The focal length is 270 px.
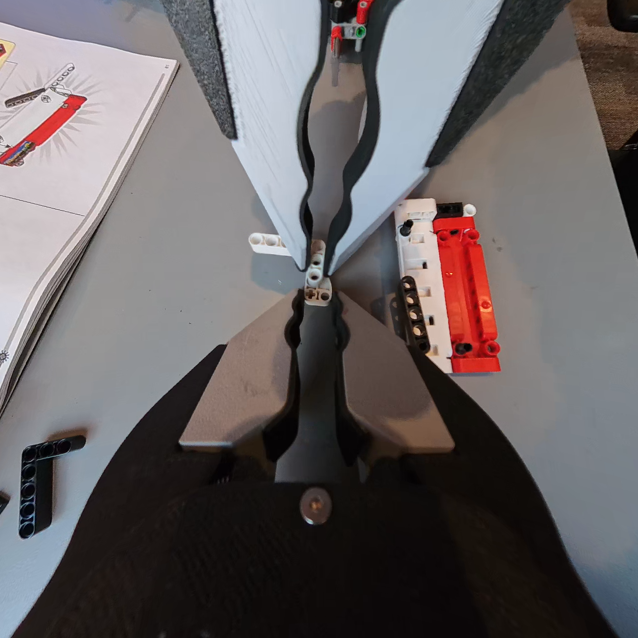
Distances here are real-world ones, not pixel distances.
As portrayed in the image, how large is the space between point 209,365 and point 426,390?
67 millimetres

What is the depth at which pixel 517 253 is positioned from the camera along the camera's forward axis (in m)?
0.161

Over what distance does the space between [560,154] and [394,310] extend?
0.158 meters

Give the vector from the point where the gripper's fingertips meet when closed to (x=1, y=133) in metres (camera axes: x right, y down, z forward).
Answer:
(-0.210, -0.108, 0.025)

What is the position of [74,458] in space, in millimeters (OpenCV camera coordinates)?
(-123, 70, 134)

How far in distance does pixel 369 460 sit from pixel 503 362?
116mm

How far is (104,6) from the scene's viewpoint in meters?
0.207

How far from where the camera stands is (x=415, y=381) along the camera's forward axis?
0.081m

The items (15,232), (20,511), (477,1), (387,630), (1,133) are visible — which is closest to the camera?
(387,630)

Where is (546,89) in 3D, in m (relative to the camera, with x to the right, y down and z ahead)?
(0.161, -0.162, 0.189)

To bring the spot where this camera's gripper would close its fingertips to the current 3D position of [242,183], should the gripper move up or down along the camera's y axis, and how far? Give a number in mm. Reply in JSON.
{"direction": "up", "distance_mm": 72}

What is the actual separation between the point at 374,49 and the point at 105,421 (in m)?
0.186

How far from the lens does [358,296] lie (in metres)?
0.155

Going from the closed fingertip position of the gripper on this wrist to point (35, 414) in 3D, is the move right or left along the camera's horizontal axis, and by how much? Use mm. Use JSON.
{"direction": "left", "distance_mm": 147}

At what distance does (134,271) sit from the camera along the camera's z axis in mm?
158

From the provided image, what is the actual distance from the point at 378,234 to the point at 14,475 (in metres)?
0.229

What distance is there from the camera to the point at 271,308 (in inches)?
4.49

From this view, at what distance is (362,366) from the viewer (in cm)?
8.6

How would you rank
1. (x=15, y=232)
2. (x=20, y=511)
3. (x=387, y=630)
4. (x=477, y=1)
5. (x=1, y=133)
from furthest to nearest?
(x=1, y=133), (x=15, y=232), (x=20, y=511), (x=477, y=1), (x=387, y=630)

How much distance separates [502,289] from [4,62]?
0.373 metres

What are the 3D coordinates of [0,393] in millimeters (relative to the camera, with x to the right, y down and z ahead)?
(-161, 38, 135)

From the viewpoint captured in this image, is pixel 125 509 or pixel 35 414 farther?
pixel 35 414

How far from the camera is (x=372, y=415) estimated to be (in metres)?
0.071

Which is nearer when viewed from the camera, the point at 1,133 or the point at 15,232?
the point at 15,232

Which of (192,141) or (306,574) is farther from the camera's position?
(192,141)

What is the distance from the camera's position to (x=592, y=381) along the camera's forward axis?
143mm

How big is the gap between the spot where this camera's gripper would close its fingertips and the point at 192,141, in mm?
137
